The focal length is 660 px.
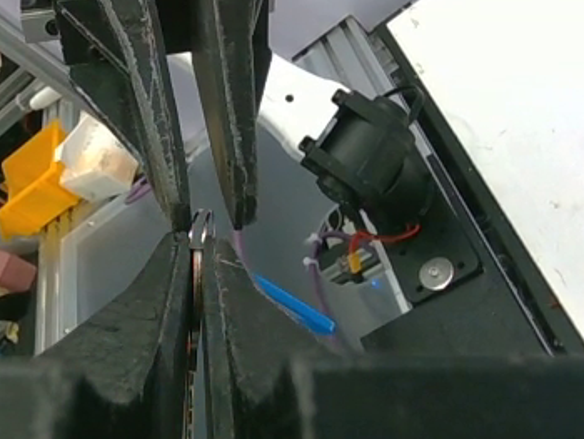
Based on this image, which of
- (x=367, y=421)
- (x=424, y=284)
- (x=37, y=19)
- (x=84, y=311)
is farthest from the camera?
(x=84, y=311)

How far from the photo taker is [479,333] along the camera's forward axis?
0.55 meters

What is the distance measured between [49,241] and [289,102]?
0.61 meters

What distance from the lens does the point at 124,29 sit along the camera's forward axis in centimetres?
14.0

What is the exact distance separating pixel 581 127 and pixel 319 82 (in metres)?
0.23

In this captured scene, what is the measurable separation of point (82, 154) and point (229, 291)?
33.04 inches

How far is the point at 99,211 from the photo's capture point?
94.5cm

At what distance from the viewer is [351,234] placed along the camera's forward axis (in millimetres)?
649

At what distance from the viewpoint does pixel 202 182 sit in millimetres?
800

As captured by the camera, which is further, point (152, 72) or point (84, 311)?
point (84, 311)

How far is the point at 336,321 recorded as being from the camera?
2.073 feet

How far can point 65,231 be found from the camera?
97.7 centimetres

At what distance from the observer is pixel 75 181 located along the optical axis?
2.964ft

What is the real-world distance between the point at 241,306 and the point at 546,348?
1.534 ft

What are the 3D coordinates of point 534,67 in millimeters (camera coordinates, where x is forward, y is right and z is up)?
(627, 222, 141)

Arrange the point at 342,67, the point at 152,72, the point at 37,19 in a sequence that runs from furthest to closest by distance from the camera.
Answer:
the point at 342,67, the point at 37,19, the point at 152,72

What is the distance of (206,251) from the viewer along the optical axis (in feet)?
0.43

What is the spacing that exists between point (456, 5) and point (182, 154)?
2.110 feet

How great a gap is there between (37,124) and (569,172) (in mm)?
1056

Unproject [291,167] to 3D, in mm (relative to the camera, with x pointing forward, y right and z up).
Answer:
(759, -2, 60)

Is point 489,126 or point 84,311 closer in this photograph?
point 489,126

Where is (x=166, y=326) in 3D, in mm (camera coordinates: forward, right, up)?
(92, -18, -15)
